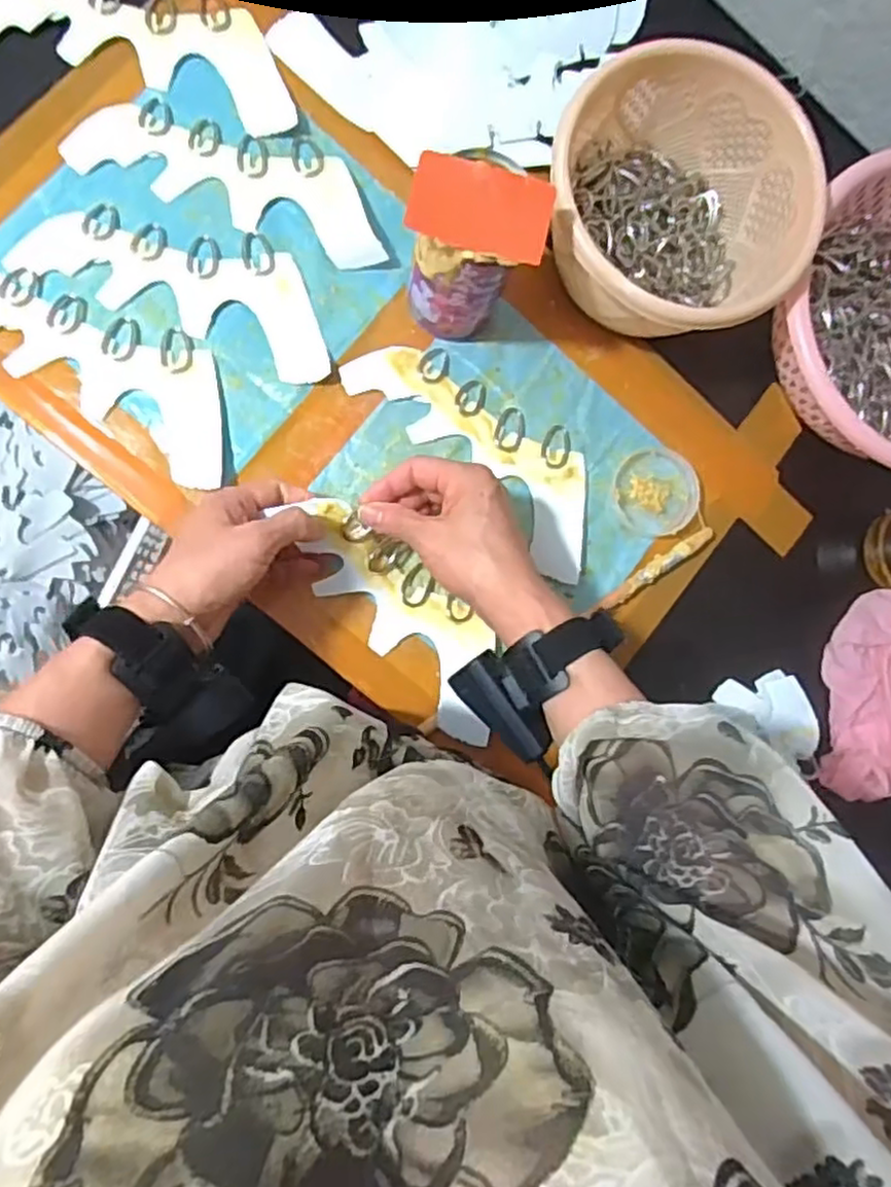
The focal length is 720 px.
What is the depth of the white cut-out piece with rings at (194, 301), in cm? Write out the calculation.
Edges: (16, 243), (331, 368)
Physical size ≈ 23.3 cm
Size in pixels = √((331 − 16)² + (368 − 243)²) = 339 px
Depth = focal length × physical size ÷ size in pixels = 720 × 23.3 ÷ 339 = 49.5 cm
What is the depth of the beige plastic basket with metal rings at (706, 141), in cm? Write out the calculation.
Edges: (676, 38), (676, 336)
Physical size ≈ 20.4 cm
Size in pixels = 336 − 38 = 298 px
Depth = focal length × physical size ÷ size in pixels = 720 × 20.4 ÷ 298 = 49.3 cm
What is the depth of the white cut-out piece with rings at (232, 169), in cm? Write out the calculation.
Edges: (62, 141), (390, 260)
Physical size ≈ 24.1 cm
Size in pixels = √((390 − 62)² + (260 − 141)²) = 349 px
Depth = focal length × physical size ÷ size in pixels = 720 × 24.1 ÷ 349 = 49.7 cm
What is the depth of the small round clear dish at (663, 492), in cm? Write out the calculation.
Edges: (658, 448), (658, 538)
Physical size ≈ 6.6 cm
Size in pixels = 538 − 448 = 90 px
Depth = focal length × physical size ÷ size in pixels = 720 × 6.6 ÷ 90 = 52.8 cm
